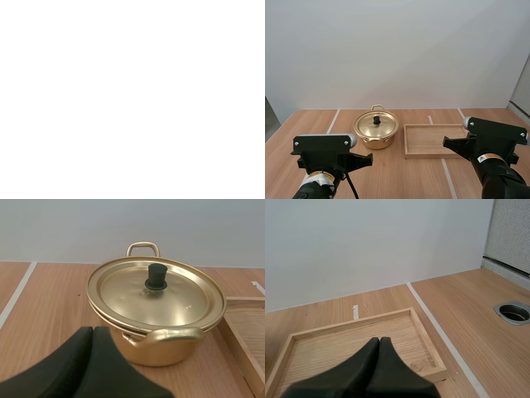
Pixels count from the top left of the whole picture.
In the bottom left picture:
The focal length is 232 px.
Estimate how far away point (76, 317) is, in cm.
34.5
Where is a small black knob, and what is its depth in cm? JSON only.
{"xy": [156, 277], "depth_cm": 26.9}
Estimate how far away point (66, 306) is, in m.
0.367
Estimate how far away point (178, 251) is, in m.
0.488
